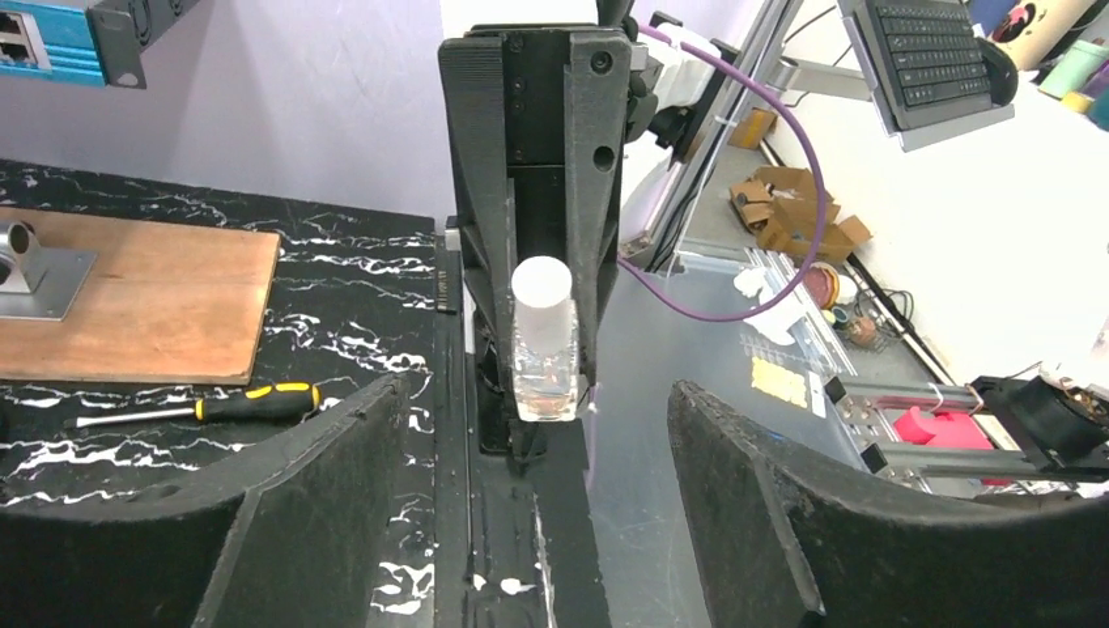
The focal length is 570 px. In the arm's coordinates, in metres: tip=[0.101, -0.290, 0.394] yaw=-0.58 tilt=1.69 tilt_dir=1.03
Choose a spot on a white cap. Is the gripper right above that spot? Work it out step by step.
White cap: pixel (540, 275)
Where the gripper would land: below the picture
Error right in the picture ≈ -0.005 m
Error up in the picture ≈ 0.020 m
Picture right, in the arm's axes = (cos(yaw), sin(yaw)) = (cos(-0.58), sin(-0.58)) = (0.836, -0.548)
Picture up, in the arm's axes = (-sin(yaw), cos(yaw)) = (0.548, 0.836)
Move = error right × picture right + error up × picture up = -0.005 × (0.836, -0.548) + 0.020 × (0.548, 0.836) = (0.007, 0.019) m
Target = tip + move = (0.101, -0.290) + (0.007, 0.019) = (0.108, -0.271) m
Length of the move = √(0.007² + 0.019²) = 0.02025 m
Lined up (within 0.02 m)? 0.02025 ≥ 0.02, so no
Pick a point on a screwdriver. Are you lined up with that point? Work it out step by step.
Screwdriver: pixel (279, 402)
Where the gripper would land: below the picture
Error right in the picture ≈ -0.153 m
Error up in the picture ≈ 0.232 m
Picture right, in the arm's axes = (cos(yaw), sin(yaw)) = (cos(-0.58), sin(-0.58)) = (0.836, -0.548)
Picture up, in the arm's axes = (-sin(yaw), cos(yaw)) = (0.548, 0.836)
Move = error right × picture right + error up × picture up = -0.153 × (0.836, -0.548) + 0.232 × (0.548, 0.836) = (-0.001, 0.278) m
Target = tip + move = (0.101, -0.290) + (-0.001, 0.278) = (0.100, -0.012) m
Length of the move = √((-0.001)² + 0.278²) = 0.278 m
Lined up (within 0.02 m)? 0.278 ≥ 0.02, so no
